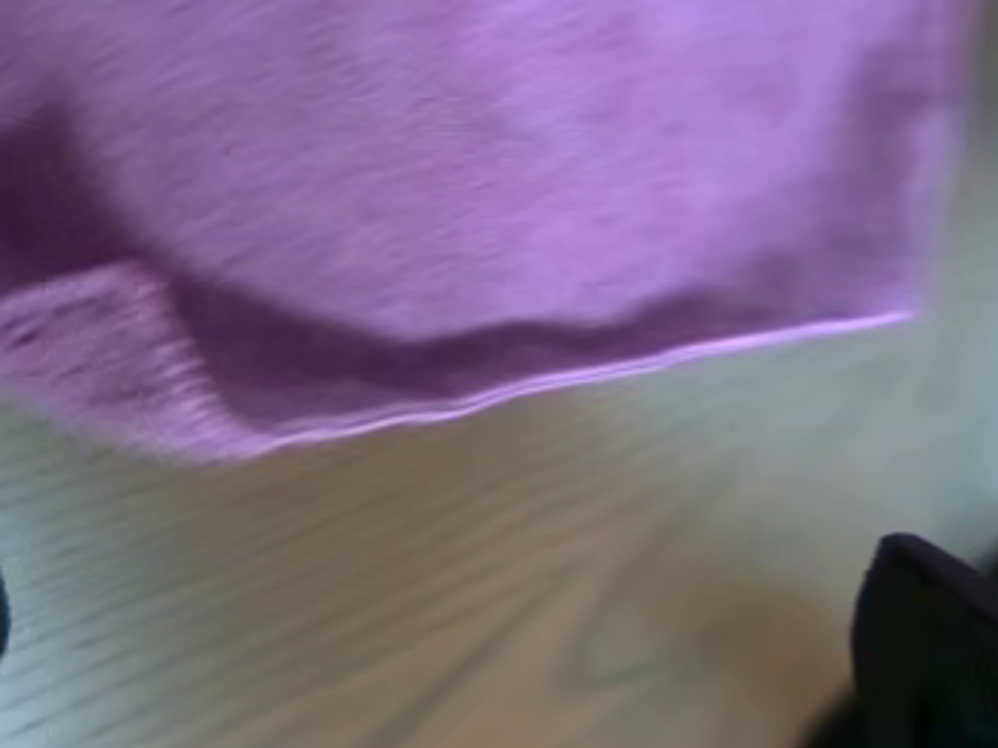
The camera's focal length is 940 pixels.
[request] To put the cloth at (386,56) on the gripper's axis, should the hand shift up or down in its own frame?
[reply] It's up.
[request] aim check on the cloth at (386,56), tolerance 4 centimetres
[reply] Yes.
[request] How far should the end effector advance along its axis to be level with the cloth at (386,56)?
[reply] It's 10.8 centimetres.
